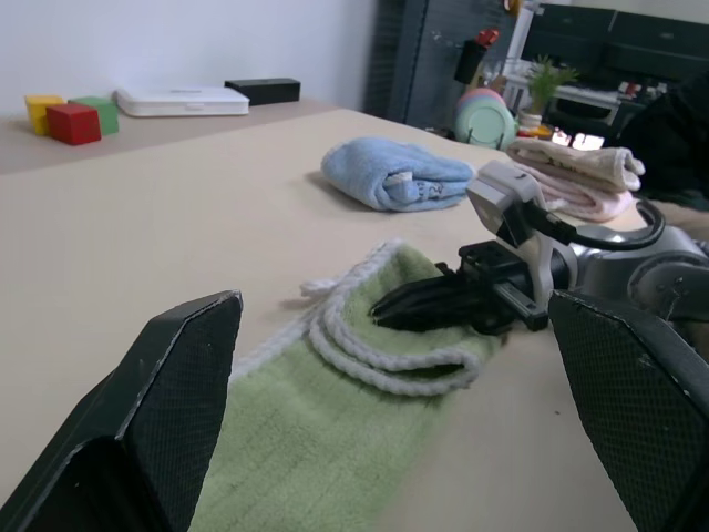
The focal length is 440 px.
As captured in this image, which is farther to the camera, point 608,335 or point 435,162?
point 435,162

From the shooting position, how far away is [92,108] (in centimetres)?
51.8

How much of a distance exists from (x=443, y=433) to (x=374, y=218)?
0.874 ft

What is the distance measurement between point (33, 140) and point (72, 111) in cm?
5.9

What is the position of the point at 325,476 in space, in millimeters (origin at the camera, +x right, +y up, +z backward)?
(-13, -91, -188)

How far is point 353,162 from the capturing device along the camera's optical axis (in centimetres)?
47.7

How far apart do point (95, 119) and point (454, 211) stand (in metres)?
0.45

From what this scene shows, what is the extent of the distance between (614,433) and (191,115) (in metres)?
0.73

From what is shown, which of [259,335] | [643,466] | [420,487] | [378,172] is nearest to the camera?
[643,466]

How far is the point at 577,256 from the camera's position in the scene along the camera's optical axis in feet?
0.94

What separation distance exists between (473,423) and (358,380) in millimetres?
66

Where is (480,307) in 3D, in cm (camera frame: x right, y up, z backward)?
(8.2, -2.6, -28.1)

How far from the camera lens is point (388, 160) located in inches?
18.08

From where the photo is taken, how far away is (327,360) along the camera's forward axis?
0.788ft

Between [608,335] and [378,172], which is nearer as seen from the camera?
[608,335]

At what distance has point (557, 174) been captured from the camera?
0.58 meters

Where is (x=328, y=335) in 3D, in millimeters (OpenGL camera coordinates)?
(-15, -41, -259)

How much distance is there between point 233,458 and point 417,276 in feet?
0.56

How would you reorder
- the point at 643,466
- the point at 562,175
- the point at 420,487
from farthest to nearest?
the point at 562,175 > the point at 420,487 > the point at 643,466

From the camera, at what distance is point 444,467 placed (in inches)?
8.07

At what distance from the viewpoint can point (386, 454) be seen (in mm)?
203

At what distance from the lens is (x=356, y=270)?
0.29 m

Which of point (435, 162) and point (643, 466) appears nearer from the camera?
point (643, 466)
